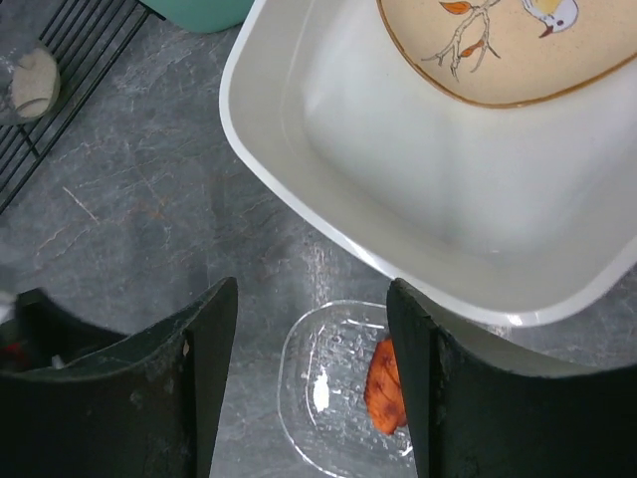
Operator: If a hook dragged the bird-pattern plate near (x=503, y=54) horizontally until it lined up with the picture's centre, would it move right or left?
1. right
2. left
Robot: 2.
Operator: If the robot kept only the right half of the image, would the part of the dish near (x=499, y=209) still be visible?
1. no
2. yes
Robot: 2.
